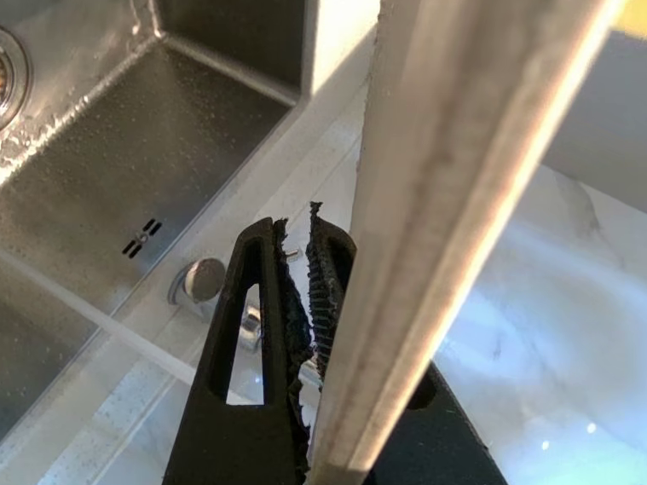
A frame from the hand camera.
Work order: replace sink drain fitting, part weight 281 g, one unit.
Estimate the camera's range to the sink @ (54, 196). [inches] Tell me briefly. I'd estimate 21.7 inches.
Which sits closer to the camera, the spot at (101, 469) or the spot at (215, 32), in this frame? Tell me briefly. Looks like the spot at (101, 469).
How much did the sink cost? Can't tell from the photo.
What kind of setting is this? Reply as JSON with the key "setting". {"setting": "a counter with a sink"}
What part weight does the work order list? 281 g
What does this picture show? Black gripper fingers with ragged inner edges are next to a long pale bar close to the camera, above a metal sink and a light, shiny surface.
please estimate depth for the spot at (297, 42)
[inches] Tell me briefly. Depth: 23.3 inches.
